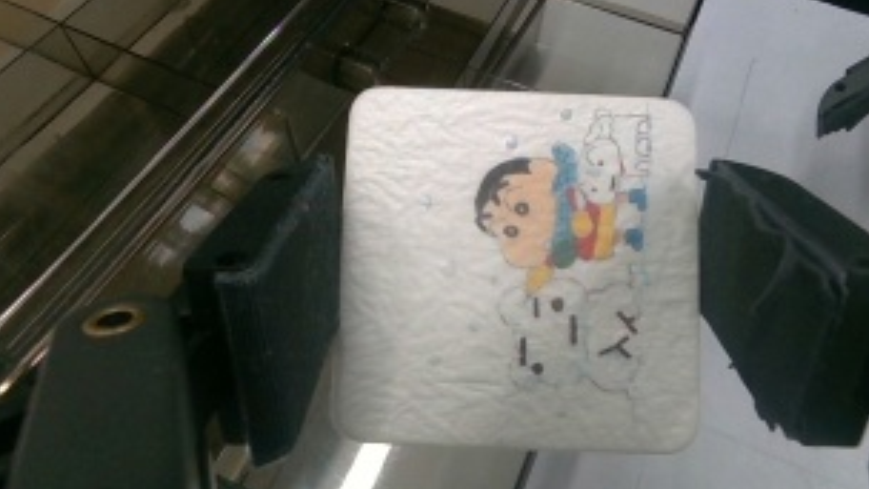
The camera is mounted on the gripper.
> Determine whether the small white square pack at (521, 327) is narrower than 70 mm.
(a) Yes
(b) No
(a)
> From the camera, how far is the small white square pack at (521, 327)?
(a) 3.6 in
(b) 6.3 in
(a)
